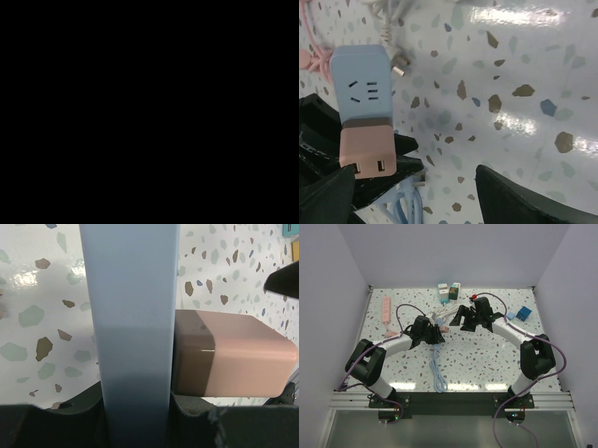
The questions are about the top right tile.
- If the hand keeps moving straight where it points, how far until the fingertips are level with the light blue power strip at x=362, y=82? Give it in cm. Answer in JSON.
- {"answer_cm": 7}
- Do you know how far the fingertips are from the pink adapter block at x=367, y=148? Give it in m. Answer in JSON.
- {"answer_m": 0.04}
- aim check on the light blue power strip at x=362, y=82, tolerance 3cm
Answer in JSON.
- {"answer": false}
